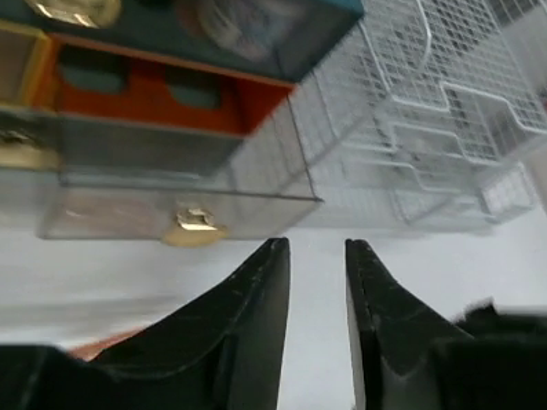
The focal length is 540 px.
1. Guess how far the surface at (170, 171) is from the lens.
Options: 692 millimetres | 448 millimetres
448 millimetres
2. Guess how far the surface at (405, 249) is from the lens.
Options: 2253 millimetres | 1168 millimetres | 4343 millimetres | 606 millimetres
606 millimetres
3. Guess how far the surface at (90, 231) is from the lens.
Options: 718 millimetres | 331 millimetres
331 millimetres
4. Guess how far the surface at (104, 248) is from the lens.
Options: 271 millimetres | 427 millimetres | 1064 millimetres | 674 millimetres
427 millimetres
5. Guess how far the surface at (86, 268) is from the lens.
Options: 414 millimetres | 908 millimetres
414 millimetres
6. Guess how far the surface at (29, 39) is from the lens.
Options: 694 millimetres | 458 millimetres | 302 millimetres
302 millimetres
